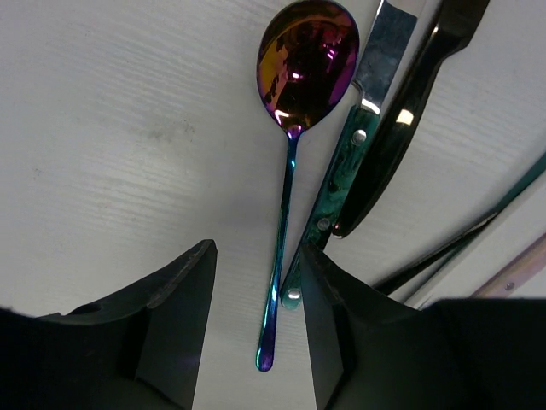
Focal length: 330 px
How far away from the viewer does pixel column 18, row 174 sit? 15.5 cm
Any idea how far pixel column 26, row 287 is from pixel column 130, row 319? 16.2 cm
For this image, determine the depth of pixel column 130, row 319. 6.2 cm
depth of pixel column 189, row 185 16.3 cm
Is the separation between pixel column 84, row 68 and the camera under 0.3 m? yes
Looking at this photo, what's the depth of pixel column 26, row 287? 18.1 cm
